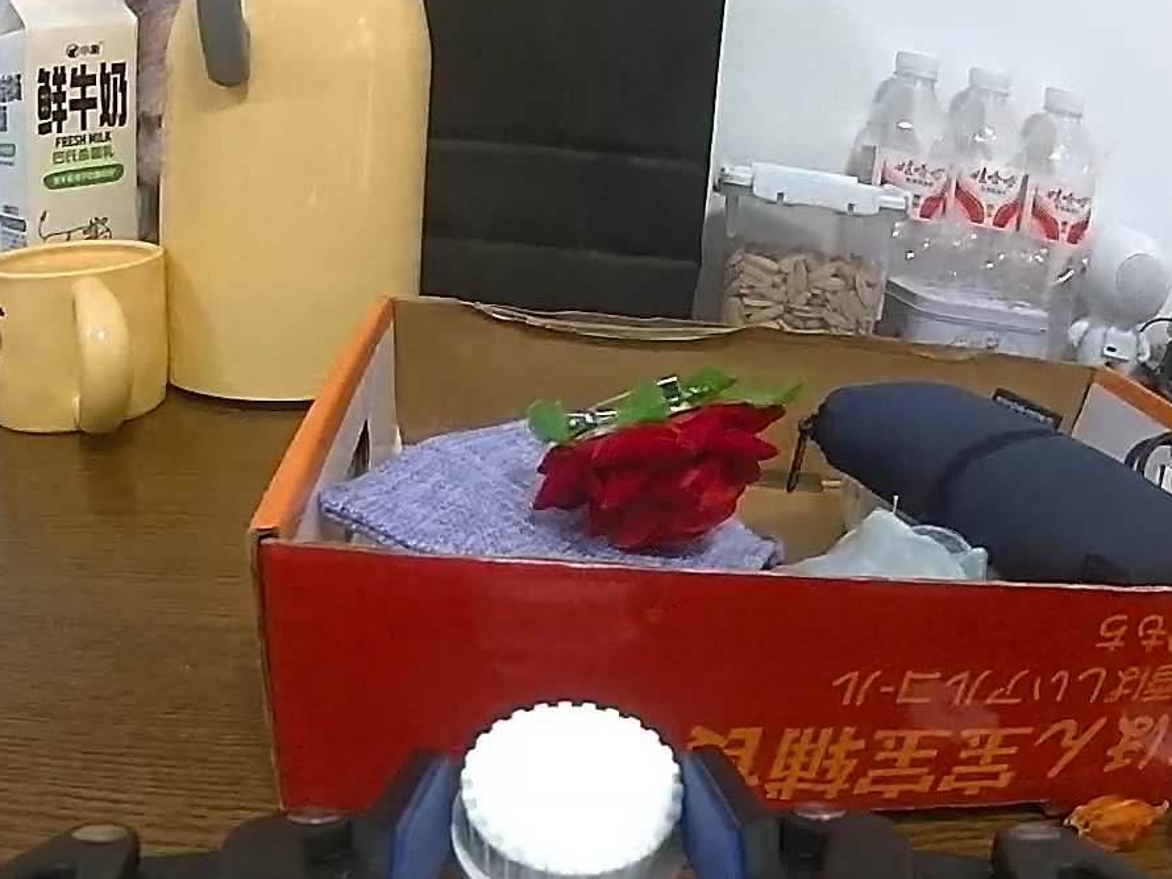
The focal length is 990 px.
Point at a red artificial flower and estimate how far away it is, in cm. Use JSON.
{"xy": [660, 484], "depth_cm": 22.5}
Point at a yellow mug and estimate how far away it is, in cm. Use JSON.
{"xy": [67, 316], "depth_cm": 38.6}
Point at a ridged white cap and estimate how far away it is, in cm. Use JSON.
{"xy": [565, 811], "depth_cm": 13.2}
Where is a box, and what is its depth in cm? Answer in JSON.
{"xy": [836, 685], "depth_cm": 19.8}
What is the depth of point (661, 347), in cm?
39.8
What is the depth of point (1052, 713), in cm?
20.7
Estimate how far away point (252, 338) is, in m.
0.45
